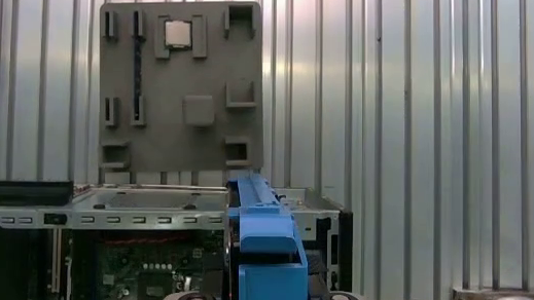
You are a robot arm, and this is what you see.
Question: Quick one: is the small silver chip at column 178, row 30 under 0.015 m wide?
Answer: no

